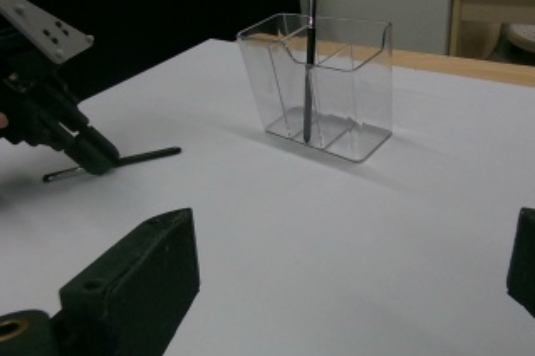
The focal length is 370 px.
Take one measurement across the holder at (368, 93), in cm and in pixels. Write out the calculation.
Real size: about 13.4 cm
Opposite edges: (249, 79), (392, 82)
Size in pixels = sqrt((392 - 249)^2 + (82 - 79)^2) = 143 px
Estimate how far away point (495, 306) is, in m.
0.208
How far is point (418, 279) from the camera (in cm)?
22.8
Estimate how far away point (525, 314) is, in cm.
20.2
